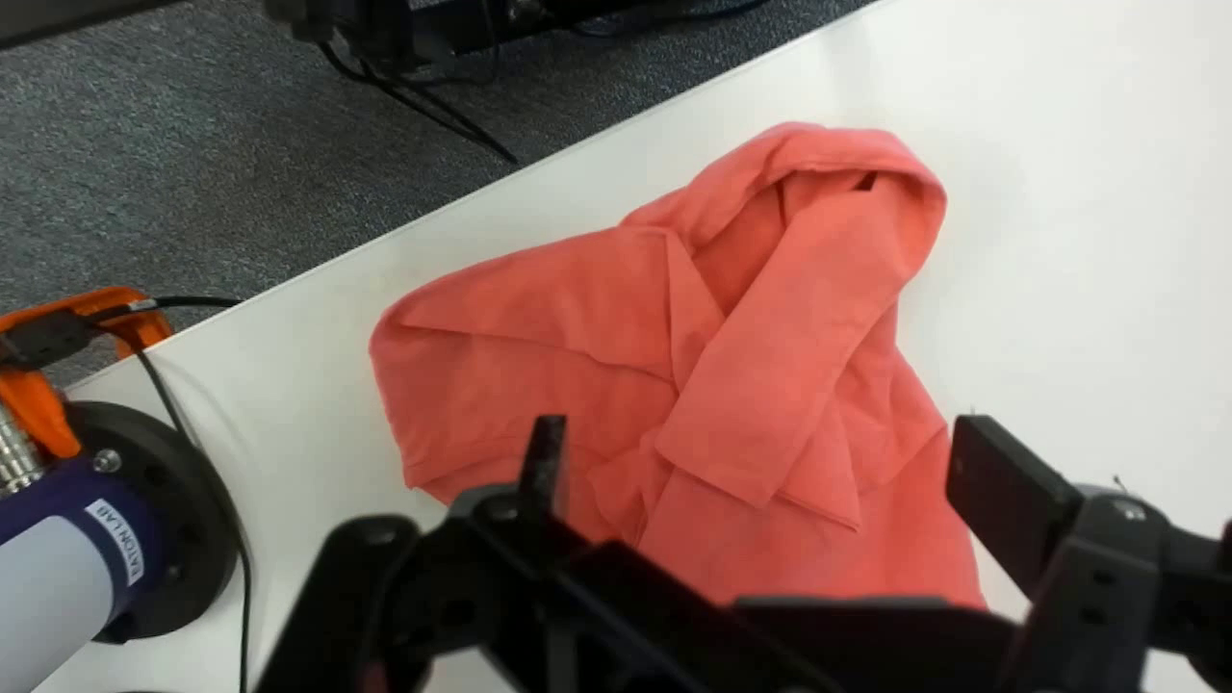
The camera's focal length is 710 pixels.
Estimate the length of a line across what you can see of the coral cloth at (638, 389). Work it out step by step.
Real size ≈ 29.2 cm
Edges: (385, 414), (909, 363)
Size in pixels = sqrt((909 - 385)^2 + (414 - 363)^2) = 526 px
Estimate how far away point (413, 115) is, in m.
1.122
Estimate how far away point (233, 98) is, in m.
1.122
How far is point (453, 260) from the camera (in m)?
0.393
